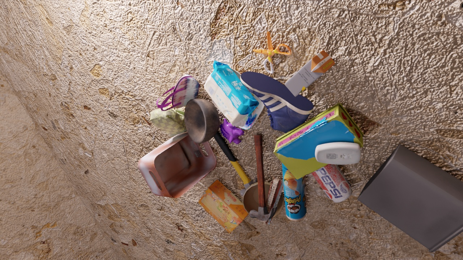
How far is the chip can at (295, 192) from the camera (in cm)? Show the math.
Opposite edges: (285, 166), (289, 219)
Real size parallel to the image plane: about 17.7 cm
Apparent size = sqrt((289 - 285)^2 + (219 - 166)^2) = 53 px
Focal length: about 330 px
Depth = focal length * real size / apparent size = 330 * 17.7 / 53 = 110.2 cm
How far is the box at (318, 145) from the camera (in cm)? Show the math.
Opposite edges: (287, 168), (358, 126)
Real size parallel to the image plane: about 23.0 cm
Apparent size = sqrt((358 - 287)^2 + (168 - 126)^2) = 82 px
Depth = focal length * real size / apparent size = 330 * 23.0 / 82 = 92.6 cm
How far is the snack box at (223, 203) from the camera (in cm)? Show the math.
Opposite edges: (206, 189), (240, 222)
Real size parallel to the image plane: about 20.4 cm
Apparent size = sqrt((240 - 206)^2 + (222 - 189)^2) = 47 px
Depth = focal length * real size / apparent size = 330 * 20.4 / 47 = 143.2 cm
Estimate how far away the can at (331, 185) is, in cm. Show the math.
Opposite edges: (322, 167), (345, 200)
Real size parallel to the image plane: about 12.0 cm
Apparent size = sqrt((345 - 322)^2 + (200 - 167)^2) = 40 px
Depth = focal length * real size / apparent size = 330 * 12.0 / 40 = 99.0 cm
